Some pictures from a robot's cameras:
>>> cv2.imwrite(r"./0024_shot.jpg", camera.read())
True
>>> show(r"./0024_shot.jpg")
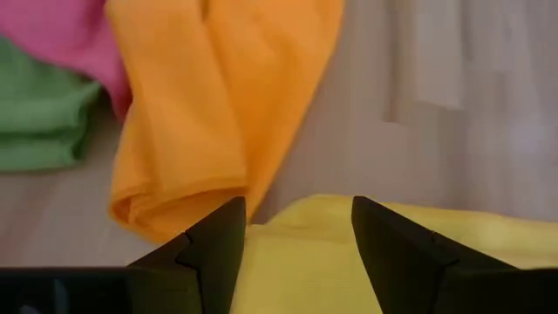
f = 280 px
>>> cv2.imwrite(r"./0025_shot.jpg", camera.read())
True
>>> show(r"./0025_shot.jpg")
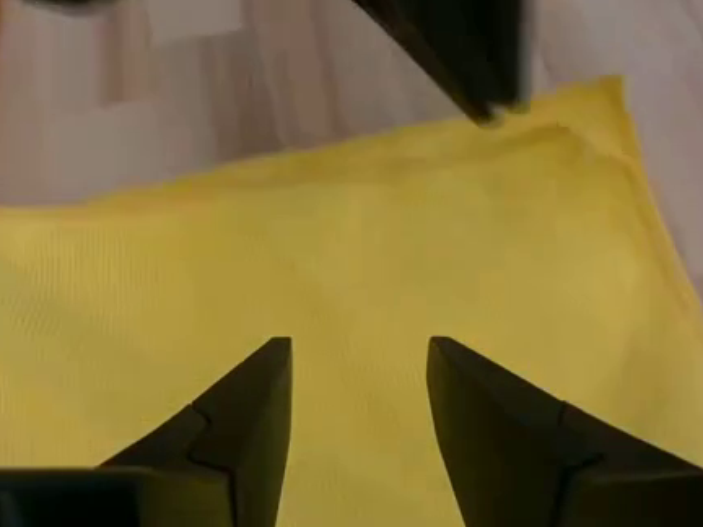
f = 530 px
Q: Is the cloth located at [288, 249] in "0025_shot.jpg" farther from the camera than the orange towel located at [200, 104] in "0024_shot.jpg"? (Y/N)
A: Y.
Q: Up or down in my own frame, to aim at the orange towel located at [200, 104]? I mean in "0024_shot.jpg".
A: Up.
